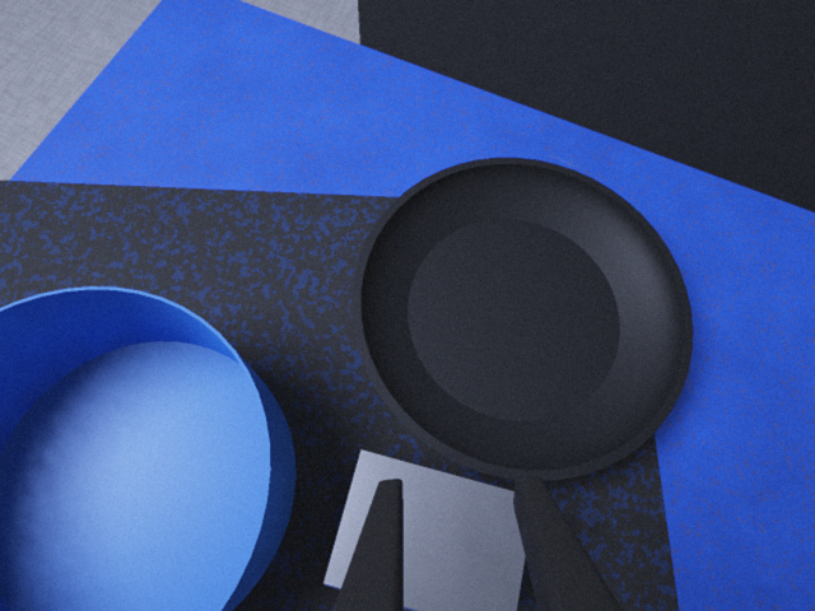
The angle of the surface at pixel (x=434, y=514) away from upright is 90 degrees.
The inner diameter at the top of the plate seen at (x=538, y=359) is 15.3 centimetres.
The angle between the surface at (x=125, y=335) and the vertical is 3 degrees.
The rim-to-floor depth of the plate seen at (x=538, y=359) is 1.8 centimetres.
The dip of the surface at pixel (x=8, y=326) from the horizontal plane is 89 degrees.
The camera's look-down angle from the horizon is 70 degrees.
